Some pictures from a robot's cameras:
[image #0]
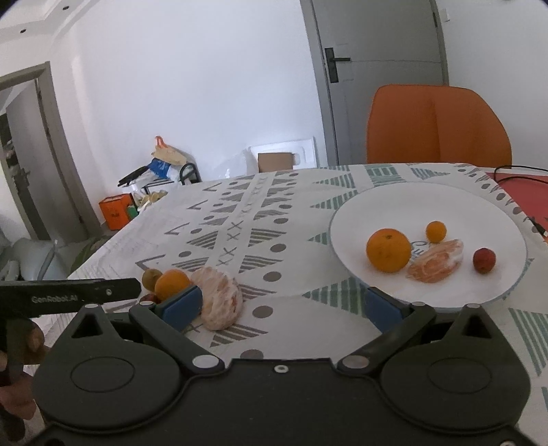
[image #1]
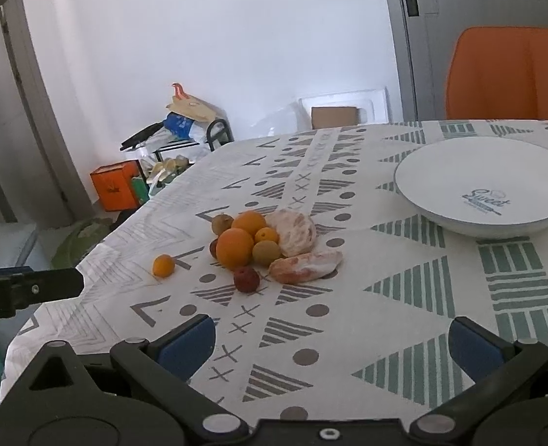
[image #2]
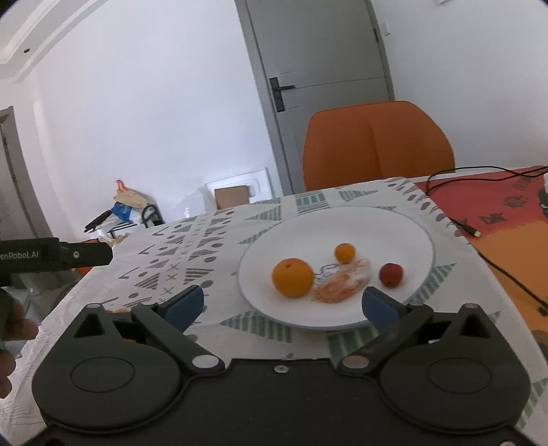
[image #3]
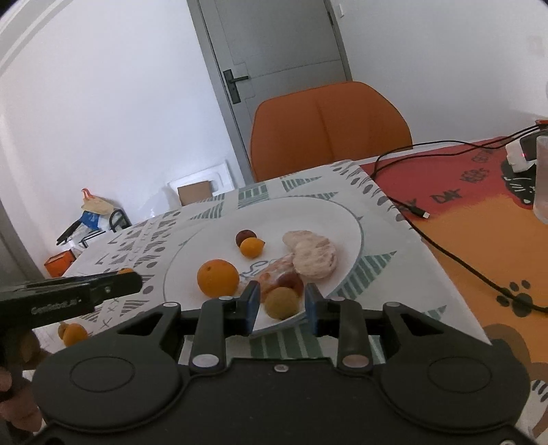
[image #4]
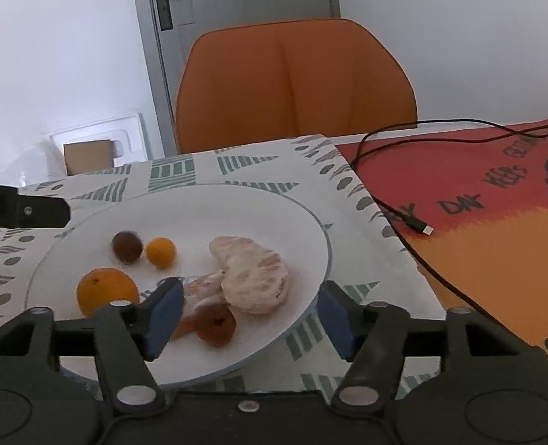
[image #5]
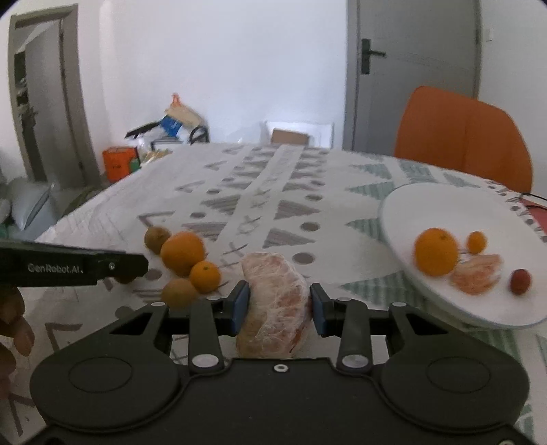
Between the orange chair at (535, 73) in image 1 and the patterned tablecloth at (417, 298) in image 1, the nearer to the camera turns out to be the patterned tablecloth.
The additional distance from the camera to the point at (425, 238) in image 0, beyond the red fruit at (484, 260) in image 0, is 7.3 centimetres.
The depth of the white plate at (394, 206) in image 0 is 28.9 centimetres.
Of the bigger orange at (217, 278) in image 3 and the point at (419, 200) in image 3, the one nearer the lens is the bigger orange at (217, 278) in image 3.
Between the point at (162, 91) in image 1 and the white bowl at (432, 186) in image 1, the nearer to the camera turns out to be the white bowl at (432, 186) in image 1.
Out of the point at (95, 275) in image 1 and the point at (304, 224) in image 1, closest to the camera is the point at (304, 224) in image 1.
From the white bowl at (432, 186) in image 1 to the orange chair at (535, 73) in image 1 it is 61.2 centimetres.
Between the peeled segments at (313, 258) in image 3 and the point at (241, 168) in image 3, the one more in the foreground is the peeled segments at (313, 258) in image 3.
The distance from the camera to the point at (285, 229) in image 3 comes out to 31.0 centimetres.
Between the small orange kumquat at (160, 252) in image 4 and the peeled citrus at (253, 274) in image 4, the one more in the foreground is the peeled citrus.
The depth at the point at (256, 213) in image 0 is 37.0 centimetres.
